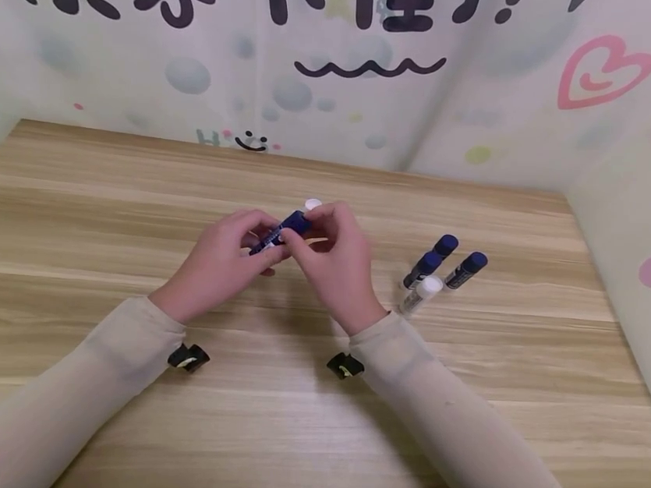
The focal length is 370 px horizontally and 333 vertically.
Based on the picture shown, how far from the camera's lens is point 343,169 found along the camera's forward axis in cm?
69.2

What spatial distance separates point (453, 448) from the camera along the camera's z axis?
1.138ft

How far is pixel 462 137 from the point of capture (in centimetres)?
64.1

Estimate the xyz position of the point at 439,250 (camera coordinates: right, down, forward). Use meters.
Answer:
(0.159, 0.010, 0.512)

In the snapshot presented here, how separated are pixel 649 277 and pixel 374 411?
0.47 meters

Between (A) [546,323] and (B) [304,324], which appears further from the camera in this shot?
(A) [546,323]

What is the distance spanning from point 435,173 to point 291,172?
27.5 cm

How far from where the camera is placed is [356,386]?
45.6cm

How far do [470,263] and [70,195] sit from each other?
0.59 metres

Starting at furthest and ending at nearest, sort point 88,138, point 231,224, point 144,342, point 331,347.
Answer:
point 88,138 → point 331,347 → point 231,224 → point 144,342

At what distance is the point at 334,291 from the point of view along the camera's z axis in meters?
0.37

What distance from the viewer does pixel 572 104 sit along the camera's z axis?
578 millimetres

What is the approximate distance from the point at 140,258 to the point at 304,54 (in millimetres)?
376

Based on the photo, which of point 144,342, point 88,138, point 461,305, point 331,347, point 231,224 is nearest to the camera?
point 144,342

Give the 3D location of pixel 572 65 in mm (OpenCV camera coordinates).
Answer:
(351, -281, 524)

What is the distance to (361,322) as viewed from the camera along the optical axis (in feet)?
1.22

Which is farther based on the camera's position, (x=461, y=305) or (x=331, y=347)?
(x=461, y=305)

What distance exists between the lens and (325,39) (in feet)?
1.57

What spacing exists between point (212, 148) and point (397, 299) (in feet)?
1.41

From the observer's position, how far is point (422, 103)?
57.0cm

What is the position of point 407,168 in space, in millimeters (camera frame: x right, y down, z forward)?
(154, -158, 701)

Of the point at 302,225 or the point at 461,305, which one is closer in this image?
the point at 302,225

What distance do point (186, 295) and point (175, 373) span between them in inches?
5.42
